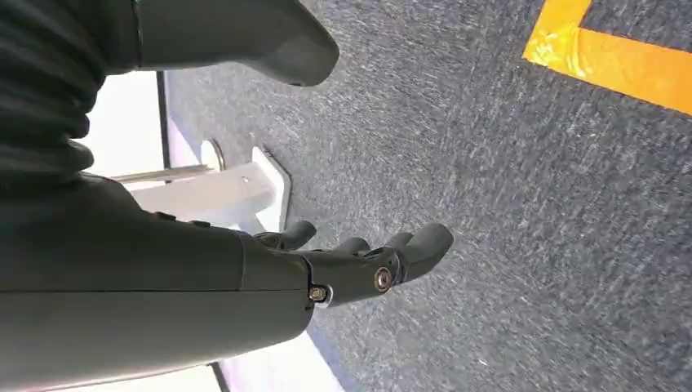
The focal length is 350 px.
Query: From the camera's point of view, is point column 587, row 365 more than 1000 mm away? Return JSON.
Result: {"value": false}
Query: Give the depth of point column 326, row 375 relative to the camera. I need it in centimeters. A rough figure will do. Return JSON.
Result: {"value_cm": 139}
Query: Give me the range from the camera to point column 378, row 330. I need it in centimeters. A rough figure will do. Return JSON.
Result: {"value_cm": 103}
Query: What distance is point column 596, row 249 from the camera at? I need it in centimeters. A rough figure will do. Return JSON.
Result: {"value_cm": 53}
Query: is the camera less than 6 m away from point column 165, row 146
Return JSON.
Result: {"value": true}
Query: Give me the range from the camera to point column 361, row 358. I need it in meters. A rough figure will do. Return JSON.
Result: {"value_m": 1.14}
